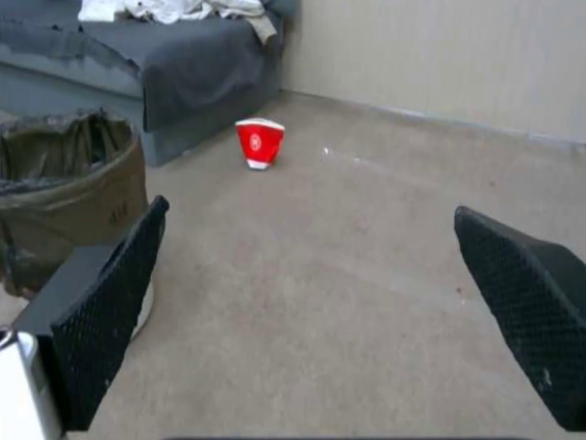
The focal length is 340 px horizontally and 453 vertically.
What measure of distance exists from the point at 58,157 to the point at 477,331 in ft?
2.546

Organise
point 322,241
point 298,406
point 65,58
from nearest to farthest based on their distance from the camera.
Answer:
point 298,406
point 322,241
point 65,58

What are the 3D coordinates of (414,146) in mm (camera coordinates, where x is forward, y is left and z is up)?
(1150, -406, 185)

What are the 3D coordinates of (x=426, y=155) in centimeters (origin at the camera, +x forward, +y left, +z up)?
(109.6, -42.5, 15.4)

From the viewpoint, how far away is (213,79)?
1.105m

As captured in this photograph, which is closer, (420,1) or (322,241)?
(322,241)

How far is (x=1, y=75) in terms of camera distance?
4.451 ft

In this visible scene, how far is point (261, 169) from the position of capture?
1036 millimetres

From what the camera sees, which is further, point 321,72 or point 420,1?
point 321,72

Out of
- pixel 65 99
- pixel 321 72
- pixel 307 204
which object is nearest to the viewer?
pixel 307 204

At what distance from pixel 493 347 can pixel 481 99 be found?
0.896 m

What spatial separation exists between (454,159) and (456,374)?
688 mm

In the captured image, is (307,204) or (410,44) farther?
(410,44)

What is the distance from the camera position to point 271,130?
1.008m

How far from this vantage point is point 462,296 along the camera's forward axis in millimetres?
647

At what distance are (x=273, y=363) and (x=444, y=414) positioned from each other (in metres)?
0.254

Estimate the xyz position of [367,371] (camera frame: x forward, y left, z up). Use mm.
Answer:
(533, -115, -178)

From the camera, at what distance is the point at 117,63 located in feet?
3.065

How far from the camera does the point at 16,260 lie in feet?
1.469

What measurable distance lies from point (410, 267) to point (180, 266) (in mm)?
487

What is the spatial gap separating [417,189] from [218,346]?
64.2 cm

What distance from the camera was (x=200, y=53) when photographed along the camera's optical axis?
3.409ft

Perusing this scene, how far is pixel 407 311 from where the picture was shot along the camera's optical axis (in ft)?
2.041
